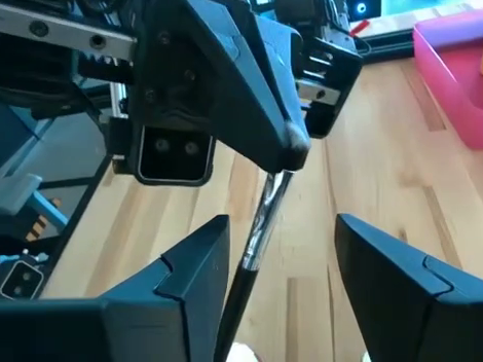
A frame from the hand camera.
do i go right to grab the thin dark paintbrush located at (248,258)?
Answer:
no
